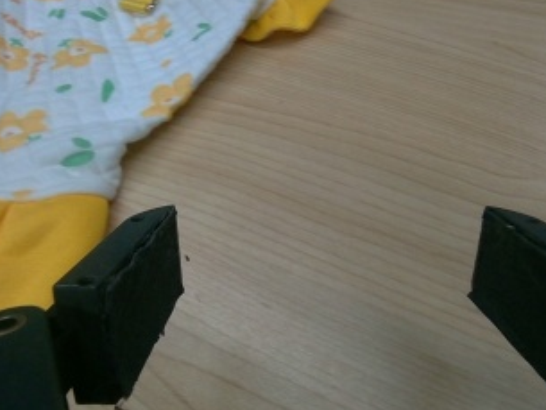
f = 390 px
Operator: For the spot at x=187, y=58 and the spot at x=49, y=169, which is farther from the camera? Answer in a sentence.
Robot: When the spot at x=187, y=58 and the spot at x=49, y=169 are compared by camera distance, the farther is the spot at x=187, y=58.
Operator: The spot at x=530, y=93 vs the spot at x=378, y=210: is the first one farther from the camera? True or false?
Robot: True.
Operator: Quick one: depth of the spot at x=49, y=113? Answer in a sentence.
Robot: The spot at x=49, y=113 appears at a camera distance of 18.6 cm.
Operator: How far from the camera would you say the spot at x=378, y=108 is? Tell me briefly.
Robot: The depth of the spot at x=378, y=108 is 18.8 cm.
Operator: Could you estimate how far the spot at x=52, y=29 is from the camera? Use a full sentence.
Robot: The distance from the camera to the spot at x=52, y=29 comes out to 23.5 cm.
